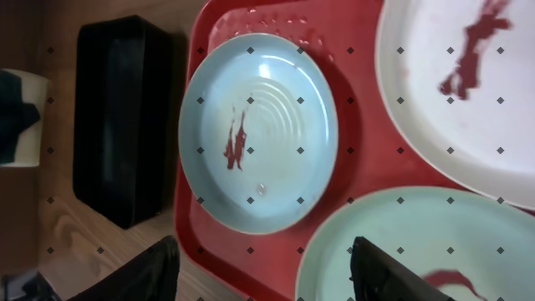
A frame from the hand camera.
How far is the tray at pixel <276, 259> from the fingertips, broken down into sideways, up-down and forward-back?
10 millimeters right, 135 millimeters down and 123 millimeters forward
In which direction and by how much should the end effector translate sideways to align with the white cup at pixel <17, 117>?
223 millimeters left
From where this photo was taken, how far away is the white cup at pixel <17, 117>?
241 millimeters
